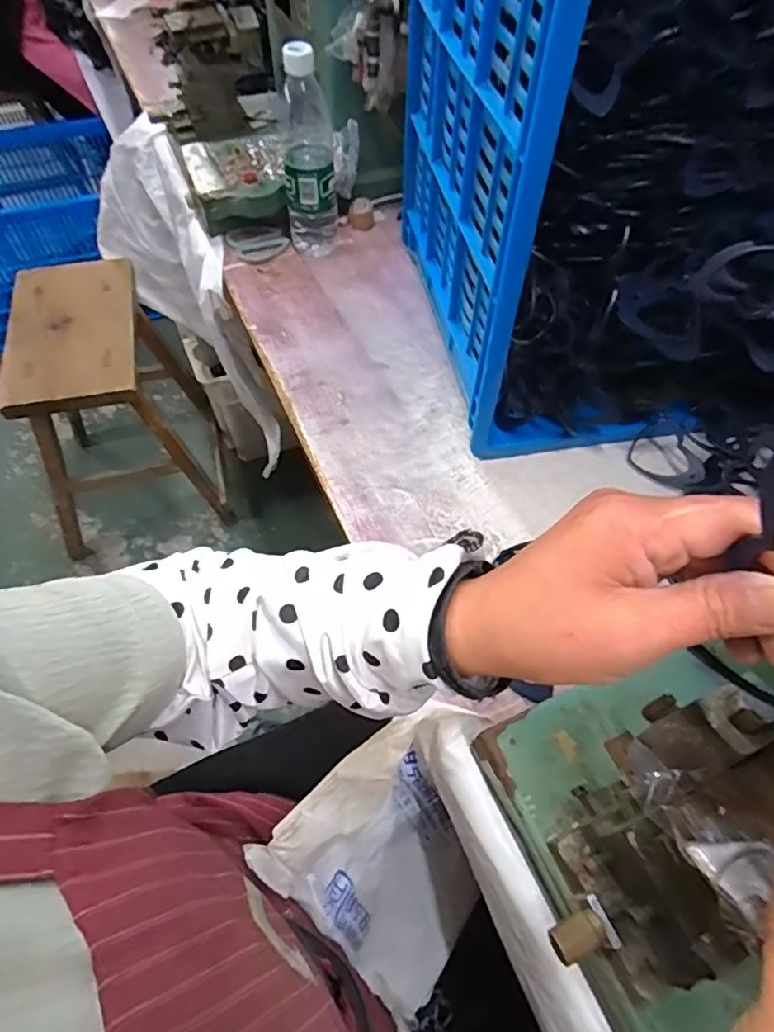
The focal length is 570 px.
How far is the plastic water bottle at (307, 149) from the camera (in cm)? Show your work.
Opposite edges: (300, 40), (315, 256)
Real size ≈ 27.5 cm
Size in pixels = √((315 − 300)² + (256 − 40)²) = 217 px
Depth = focal length × real size ÷ size in pixels = 570 × 27.5 ÷ 217 = 72.2 cm
